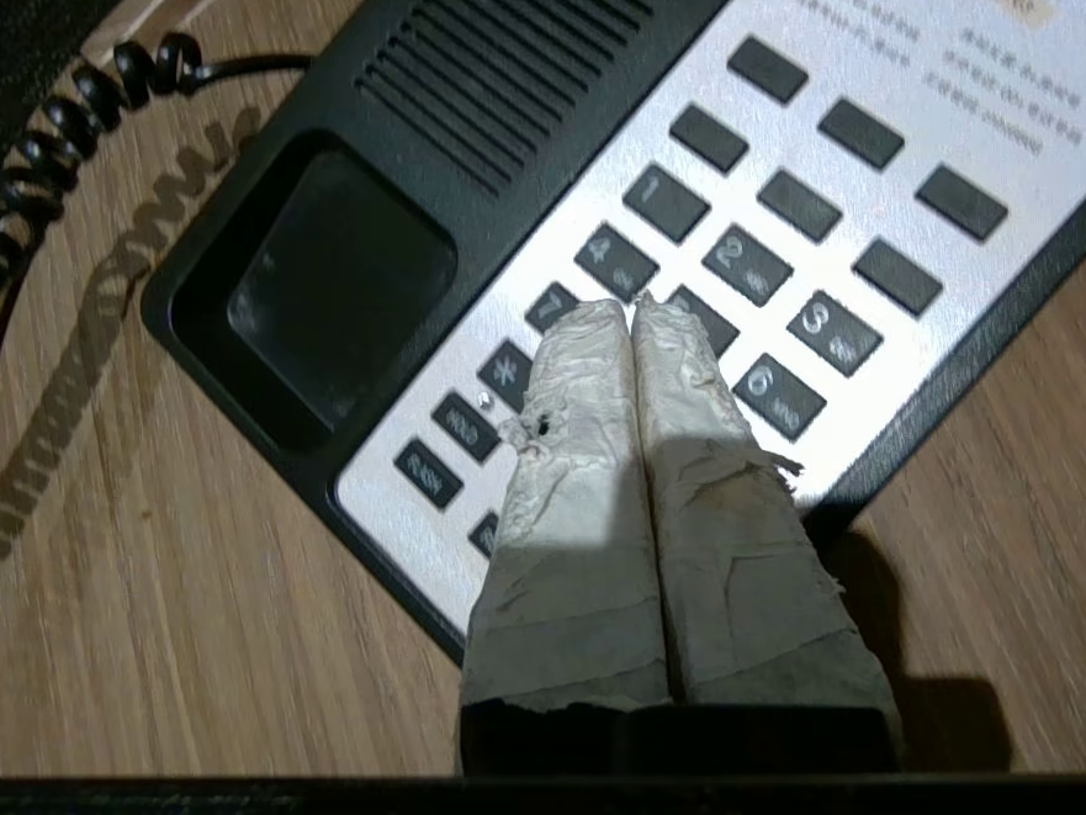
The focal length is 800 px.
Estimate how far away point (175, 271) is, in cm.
18.7
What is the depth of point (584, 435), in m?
0.090
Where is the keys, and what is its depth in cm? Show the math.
Location: (753, 262)
Endpoints: (716, 243), (777, 288)
Size in the image = √((777 − 716)² + (288 − 243)²) = 76 px
Actual size ≈ 1.5 cm
Distance = focal length × actual size ÷ size in the image = 800 × 1.5 ÷ 76 = 15.8 cm
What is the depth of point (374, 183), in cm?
18.4
